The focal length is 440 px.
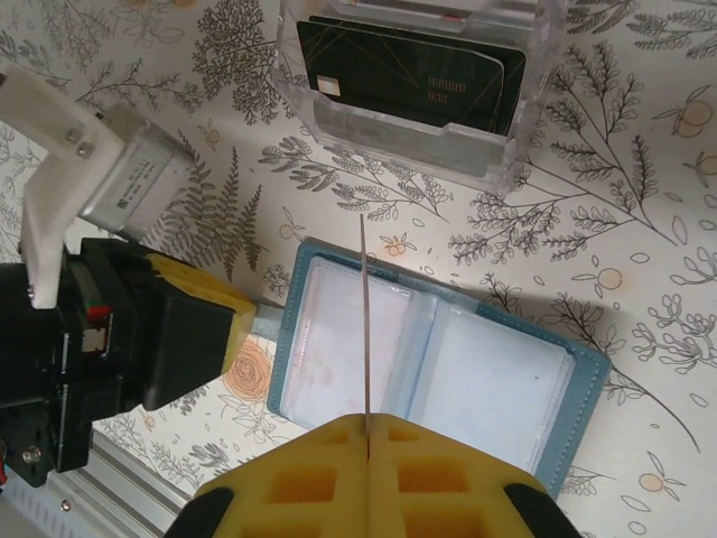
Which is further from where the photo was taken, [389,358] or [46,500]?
[46,500]

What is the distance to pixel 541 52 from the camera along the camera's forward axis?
0.143 meters

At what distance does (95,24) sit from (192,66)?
0.089 meters

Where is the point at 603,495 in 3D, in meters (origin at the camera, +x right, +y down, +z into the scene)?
(0.108, 0.102, 0.194)

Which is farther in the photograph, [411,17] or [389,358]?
[389,358]

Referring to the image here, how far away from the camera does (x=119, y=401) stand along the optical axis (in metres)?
0.165

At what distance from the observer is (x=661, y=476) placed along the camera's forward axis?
0.603ft

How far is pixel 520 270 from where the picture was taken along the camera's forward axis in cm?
19.7

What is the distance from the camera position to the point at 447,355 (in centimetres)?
21.3

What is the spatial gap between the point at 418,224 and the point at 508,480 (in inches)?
6.24

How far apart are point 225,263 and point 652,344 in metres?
0.222

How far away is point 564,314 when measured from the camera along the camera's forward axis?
191 millimetres

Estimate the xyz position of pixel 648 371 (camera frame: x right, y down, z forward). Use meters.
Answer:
(0.120, 0.043, 0.181)

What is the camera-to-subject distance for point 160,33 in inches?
10.32

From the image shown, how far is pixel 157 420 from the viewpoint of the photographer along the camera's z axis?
306 mm

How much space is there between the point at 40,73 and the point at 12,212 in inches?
4.39

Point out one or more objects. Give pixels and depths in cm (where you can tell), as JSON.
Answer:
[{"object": "clear tray", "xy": [510, 168]}, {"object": "bench", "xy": [627, 258], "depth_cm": 17.9}, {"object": "dark card", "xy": [415, 79], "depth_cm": 16.7}, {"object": "card holder", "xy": [448, 381], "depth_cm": 21.5}]
